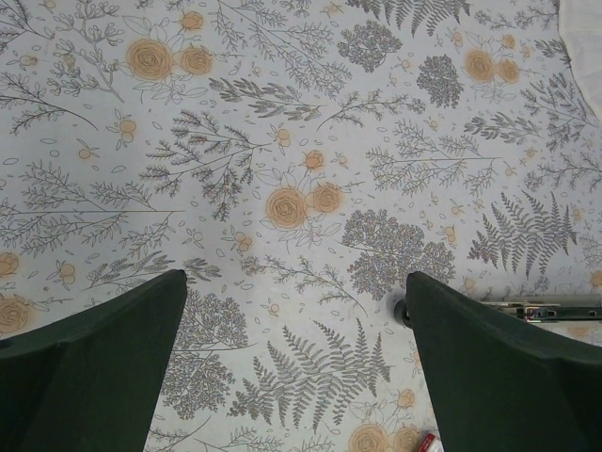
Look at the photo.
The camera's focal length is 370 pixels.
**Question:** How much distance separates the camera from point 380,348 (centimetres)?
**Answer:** Approximately 35.6 centimetres.

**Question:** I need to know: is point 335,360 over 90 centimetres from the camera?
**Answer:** No.

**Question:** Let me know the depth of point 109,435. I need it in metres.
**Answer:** Approximately 0.091 metres.

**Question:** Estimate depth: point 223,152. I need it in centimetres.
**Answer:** Approximately 33.6 centimetres.

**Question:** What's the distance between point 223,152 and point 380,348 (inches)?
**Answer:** Approximately 9.4 inches.

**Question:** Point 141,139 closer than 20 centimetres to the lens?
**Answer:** No.

